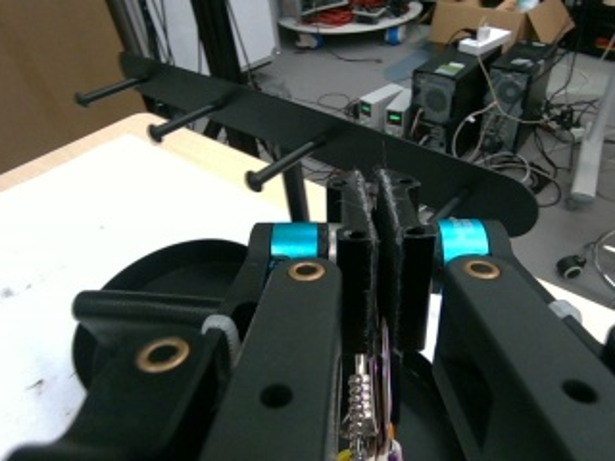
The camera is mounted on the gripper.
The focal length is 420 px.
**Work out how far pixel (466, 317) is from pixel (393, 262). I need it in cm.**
2.5

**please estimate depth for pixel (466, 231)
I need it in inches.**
3.5

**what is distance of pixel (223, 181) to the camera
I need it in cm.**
49.7

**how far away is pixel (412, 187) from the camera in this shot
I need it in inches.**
4.1

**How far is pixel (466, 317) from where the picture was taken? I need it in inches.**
2.6

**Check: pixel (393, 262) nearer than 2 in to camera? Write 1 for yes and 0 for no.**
0

